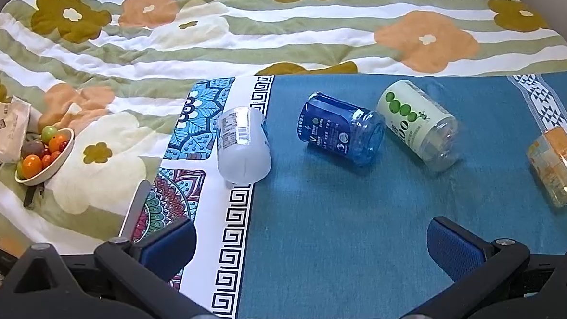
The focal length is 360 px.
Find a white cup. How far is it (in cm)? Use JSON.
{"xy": [242, 145], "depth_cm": 38.4}
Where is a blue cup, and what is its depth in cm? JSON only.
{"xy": [343, 129], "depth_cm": 39.3}
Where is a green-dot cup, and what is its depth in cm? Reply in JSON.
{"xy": [418, 124], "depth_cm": 39.3}
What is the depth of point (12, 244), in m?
0.616
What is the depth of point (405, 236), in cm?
35.9
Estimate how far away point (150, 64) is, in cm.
95.2
